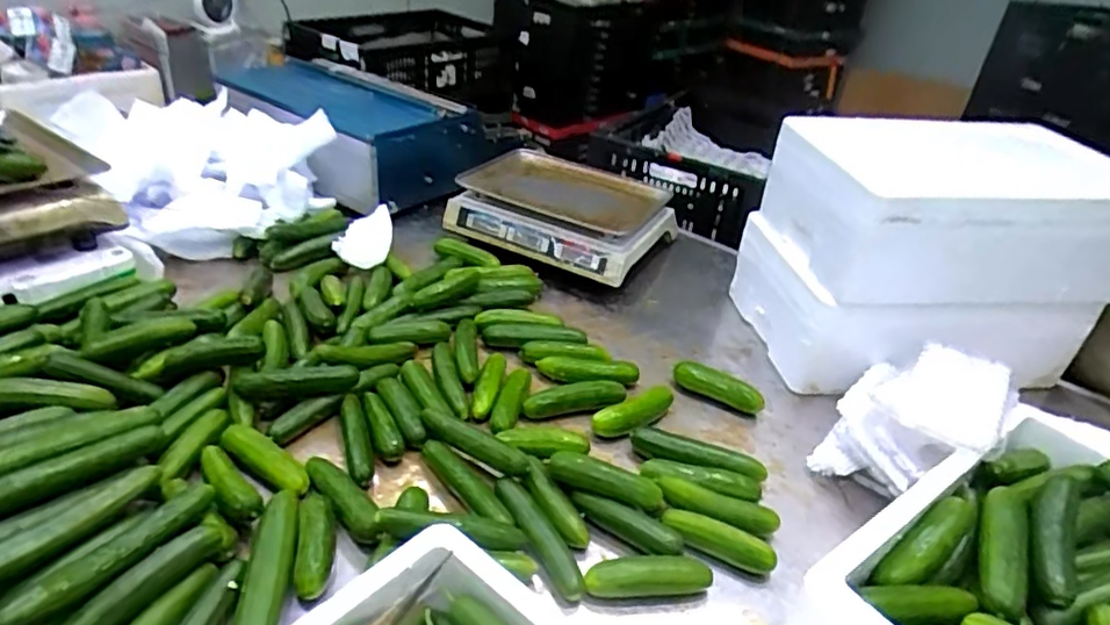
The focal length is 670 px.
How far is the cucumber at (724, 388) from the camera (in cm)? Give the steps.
Endpoints: (673, 368), (765, 406)
Actual span ≈ 13.8 cm
Span in the image = √((765 - 673)² + (406 - 368)²) = 100 px
Distance from the camera = focal length × actual span / span in the image = 670 × 13.8 / 100 = 92.5 cm
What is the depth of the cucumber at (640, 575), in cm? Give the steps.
Endpoints: (583, 580), (713, 574)
Actual span ≈ 12.7 cm
Span in the image = √((713 - 583)² + (580 - 574)²) = 130 px
Distance from the camera = focal length × actual span / span in the image = 670 × 12.7 / 130 = 65.5 cm
